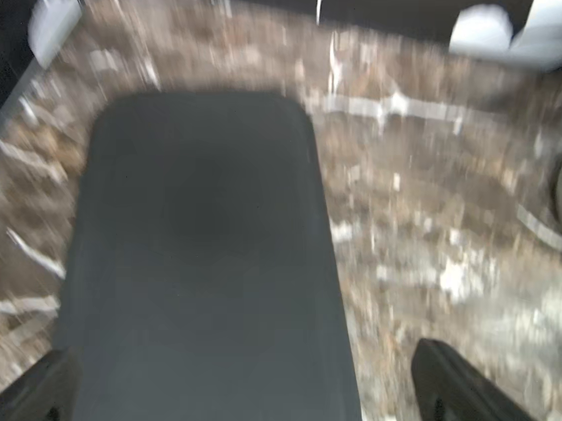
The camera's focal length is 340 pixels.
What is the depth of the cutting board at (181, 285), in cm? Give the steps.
Actual size ~ 20.7 cm
Edge pixels: (62, 285), (339, 285)
Size in pixels = 339 - 62 = 277 px
Depth = focal length * actual size / size in pixels = 340 * 20.7 / 277 = 25.4 cm
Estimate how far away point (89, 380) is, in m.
0.222
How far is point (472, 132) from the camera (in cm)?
32.7
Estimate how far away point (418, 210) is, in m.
0.287
